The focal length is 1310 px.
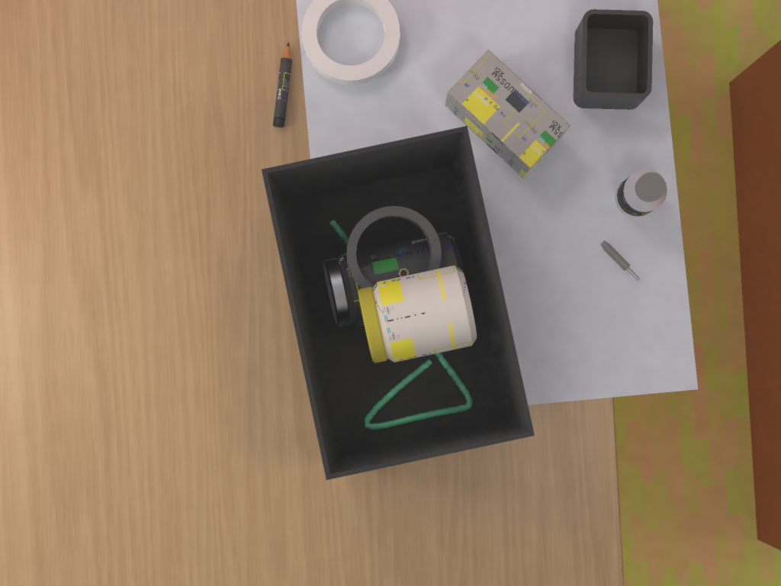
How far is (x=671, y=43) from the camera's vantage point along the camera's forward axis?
7.292 ft

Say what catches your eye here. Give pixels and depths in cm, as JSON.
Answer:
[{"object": "bottle", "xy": [641, 193], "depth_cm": 137.4}, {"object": "marker", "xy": [283, 88], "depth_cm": 146.2}]

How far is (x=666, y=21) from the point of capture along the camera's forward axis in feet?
7.299

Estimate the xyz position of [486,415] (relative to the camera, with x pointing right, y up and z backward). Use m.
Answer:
(0.107, -0.135, -1.452)

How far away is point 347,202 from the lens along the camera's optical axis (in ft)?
4.806

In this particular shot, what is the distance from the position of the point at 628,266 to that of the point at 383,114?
322 mm

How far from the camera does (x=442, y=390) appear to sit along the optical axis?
145.4 centimetres

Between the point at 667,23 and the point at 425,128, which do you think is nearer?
the point at 425,128

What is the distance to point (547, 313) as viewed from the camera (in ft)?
4.793

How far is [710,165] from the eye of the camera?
221.2 cm

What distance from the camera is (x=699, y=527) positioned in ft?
7.151

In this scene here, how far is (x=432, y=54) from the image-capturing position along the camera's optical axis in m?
1.476

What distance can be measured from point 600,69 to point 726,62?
0.831 meters

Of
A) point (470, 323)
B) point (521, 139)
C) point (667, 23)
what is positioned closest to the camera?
point (470, 323)

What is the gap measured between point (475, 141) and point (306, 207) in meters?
0.202

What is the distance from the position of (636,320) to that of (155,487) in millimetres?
564

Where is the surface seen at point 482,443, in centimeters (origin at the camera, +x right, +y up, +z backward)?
(8.6, -14.1, -123.4)

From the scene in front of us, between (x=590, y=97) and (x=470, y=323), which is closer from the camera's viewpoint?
(x=470, y=323)
